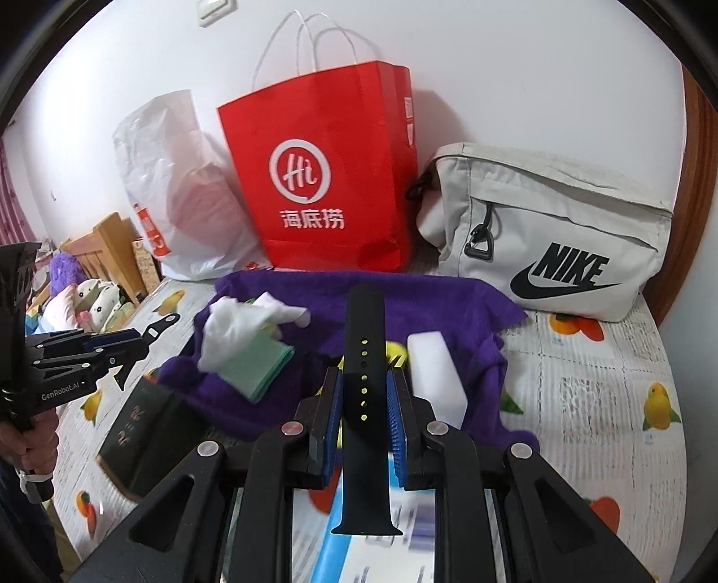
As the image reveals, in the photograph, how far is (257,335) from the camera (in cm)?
27.1

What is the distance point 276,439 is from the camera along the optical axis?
72mm

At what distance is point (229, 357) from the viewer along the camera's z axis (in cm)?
23.7

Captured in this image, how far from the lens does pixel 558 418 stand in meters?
0.197

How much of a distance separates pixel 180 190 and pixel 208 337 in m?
0.238

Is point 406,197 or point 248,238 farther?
point 248,238

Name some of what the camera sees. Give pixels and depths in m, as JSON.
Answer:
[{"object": "mint cloth", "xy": [256, 363], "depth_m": 0.261}, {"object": "long holed watch strap", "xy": [364, 359], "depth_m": 0.129}]

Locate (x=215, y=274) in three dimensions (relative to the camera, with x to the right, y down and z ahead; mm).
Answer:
(-245, -50, 406)

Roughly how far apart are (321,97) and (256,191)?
0.546ft

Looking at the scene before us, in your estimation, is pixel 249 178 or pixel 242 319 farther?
pixel 249 178

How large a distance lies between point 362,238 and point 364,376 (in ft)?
0.784

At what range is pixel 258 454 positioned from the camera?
0.212ft

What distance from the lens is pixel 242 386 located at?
0.819 feet

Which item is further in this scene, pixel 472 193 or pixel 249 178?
pixel 249 178

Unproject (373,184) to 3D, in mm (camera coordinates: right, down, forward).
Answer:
(9, -132, 283)

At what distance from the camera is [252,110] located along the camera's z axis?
0.253m

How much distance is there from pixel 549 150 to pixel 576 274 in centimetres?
19.2

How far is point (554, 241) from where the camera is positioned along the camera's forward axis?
0.232 meters
